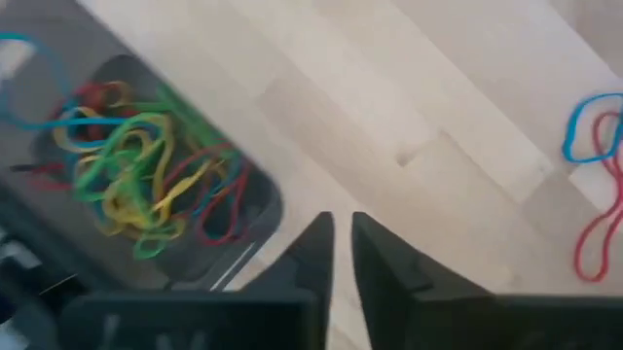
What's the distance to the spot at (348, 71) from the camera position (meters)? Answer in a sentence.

From the viewpoint of this photo, the spot at (348, 71) is 0.261m away.

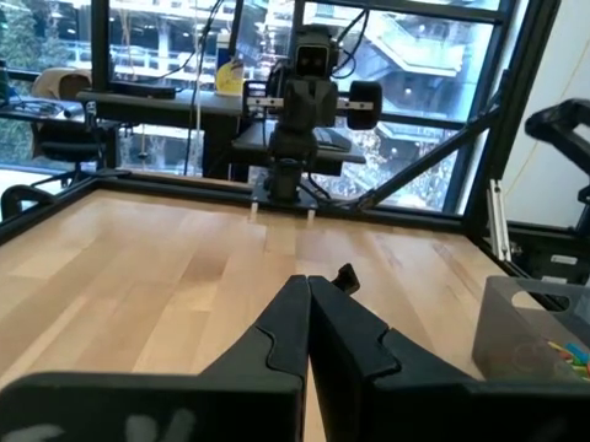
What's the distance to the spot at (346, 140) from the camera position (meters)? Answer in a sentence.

From the viewpoint of this photo, the spot at (346, 140) is 1.142m away.

